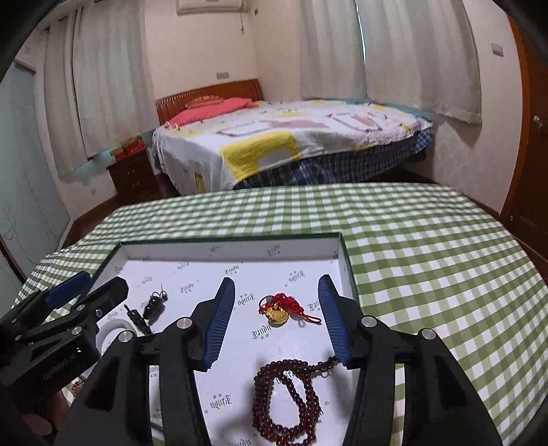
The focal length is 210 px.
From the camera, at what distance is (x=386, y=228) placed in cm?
27.6

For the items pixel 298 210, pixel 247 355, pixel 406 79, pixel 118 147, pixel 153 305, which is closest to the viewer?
pixel 247 355

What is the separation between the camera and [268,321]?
0.185m

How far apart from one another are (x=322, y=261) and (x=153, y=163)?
2449 millimetres

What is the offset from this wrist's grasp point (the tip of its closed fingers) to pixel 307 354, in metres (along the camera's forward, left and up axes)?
(0.024, -0.025, -0.069)

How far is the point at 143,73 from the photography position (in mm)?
1430

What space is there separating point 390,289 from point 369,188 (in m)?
0.274

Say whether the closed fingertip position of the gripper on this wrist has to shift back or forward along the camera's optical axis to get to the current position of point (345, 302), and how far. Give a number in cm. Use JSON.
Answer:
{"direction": "back", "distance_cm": 3.8}

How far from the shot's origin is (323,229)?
0.299 metres

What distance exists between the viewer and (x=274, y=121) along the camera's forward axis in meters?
0.757

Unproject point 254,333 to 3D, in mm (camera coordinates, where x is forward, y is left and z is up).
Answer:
(177, 20, -96)

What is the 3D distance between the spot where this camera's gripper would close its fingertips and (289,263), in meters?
0.115

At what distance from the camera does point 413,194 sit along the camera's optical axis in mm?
365

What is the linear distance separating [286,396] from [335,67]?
79.01 inches

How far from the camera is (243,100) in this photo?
6.375 feet

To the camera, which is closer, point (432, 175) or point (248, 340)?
point (248, 340)

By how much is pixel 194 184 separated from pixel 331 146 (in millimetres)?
518

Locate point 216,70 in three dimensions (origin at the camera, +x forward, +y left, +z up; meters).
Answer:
(2.023, 0.757, 2.019)

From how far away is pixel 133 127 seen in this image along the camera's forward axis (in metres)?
1.678

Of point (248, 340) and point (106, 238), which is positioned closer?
point (248, 340)

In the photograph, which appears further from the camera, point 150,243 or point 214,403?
point 150,243

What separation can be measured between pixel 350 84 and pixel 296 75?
2.692 ft

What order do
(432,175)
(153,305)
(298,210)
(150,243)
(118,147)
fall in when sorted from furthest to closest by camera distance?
(118,147) > (432,175) > (298,210) > (150,243) > (153,305)

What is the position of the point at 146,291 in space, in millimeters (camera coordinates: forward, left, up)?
(229, 170, -81)

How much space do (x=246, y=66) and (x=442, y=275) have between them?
10.090ft

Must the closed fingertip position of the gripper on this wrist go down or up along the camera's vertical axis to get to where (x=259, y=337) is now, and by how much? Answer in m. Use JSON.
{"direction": "down", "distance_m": 0.061}

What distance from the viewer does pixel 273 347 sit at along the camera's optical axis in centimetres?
16.4
